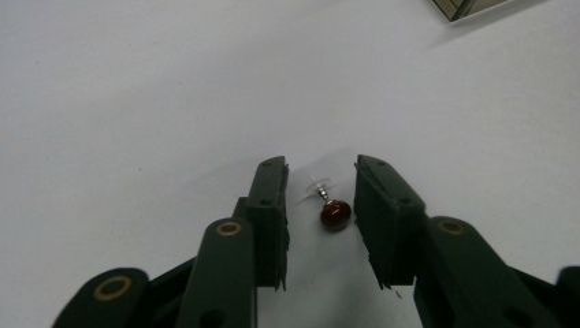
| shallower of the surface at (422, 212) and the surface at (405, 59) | The surface at (422, 212). |
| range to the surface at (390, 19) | 0.146 m. |
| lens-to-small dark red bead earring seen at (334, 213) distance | 0.107 m. |
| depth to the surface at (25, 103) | 0.131 m. |
